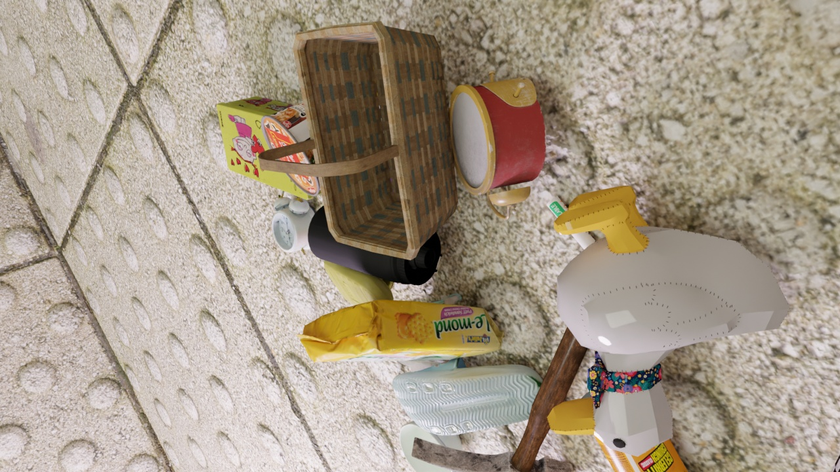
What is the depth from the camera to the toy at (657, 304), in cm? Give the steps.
Edges: (632, 187), (632, 455)
Actual size parallel to the image plane ~ 26.0 cm
Size in pixels = 455 - 187 = 268 px
Focal length ~ 600 px
Depth = focal length * actual size / size in pixels = 600 * 26.0 / 268 = 58.2 cm
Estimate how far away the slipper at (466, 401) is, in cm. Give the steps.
Edges: (401, 407), (541, 378)
Actual size parallel to the image plane ~ 20.6 cm
Size in pixels = sqrt((541 - 401)**2 + (407 - 378)**2) = 143 px
Depth = focal length * actual size / size in pixels = 600 * 20.6 / 143 = 86.4 cm
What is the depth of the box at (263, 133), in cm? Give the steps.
Edges: (221, 134), (309, 134)
Actual size parallel to the image plane ~ 14.3 cm
Size in pixels = 309 - 221 = 88 px
Depth = focal length * actual size / size in pixels = 600 * 14.3 / 88 = 97.5 cm
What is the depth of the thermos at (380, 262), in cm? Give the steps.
Edges: (307, 233), (438, 263)
Actual size parallel to the image plane ~ 18.4 cm
Size in pixels = sqrt((438 - 307)**2 + (263 - 233)**2) = 134 px
Depth = focal length * actual size / size in pixels = 600 * 18.4 / 134 = 82.4 cm
